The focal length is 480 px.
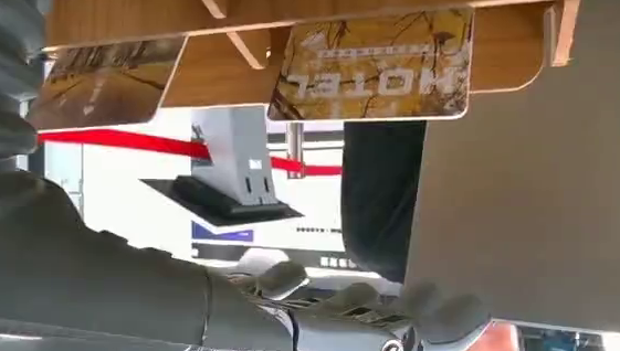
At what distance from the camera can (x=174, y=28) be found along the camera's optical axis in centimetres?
14.2

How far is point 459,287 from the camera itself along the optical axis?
205mm

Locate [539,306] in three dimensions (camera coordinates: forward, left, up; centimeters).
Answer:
(18.7, -9.4, -5.4)

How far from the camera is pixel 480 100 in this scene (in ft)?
0.75

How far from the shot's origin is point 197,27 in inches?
5.49

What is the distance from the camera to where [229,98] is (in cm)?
16.4

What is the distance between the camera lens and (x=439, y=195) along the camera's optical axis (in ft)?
0.73

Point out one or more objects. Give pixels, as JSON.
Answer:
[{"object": "card", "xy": [375, 66]}]

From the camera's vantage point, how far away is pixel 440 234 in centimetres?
21.6

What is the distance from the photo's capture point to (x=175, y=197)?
1.38 meters
